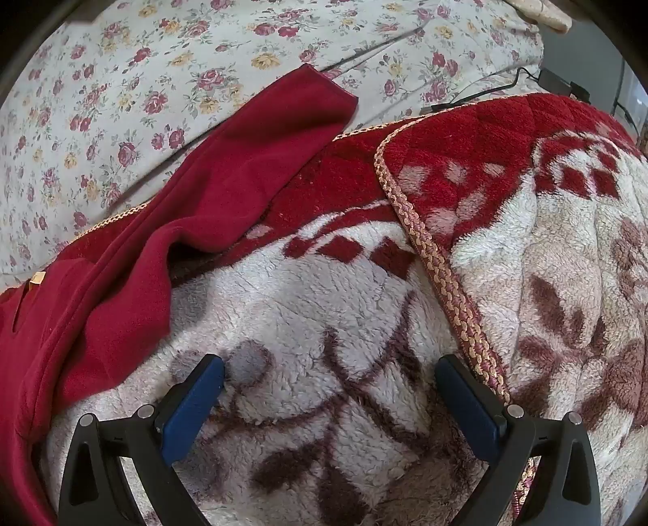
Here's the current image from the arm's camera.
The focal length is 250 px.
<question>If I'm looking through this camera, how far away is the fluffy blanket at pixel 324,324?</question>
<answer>I'd estimate 4.6 in.</answer>
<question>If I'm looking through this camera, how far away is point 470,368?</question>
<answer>I'd estimate 3.9 in.</answer>
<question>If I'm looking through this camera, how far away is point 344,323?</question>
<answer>I'd estimate 4.6 in.</answer>
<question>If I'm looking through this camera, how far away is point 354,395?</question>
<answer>I'd estimate 3.7 in.</answer>
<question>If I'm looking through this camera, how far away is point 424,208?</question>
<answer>I'd estimate 5.6 in.</answer>
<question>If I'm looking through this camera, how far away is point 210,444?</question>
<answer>I'd estimate 3.1 in.</answer>
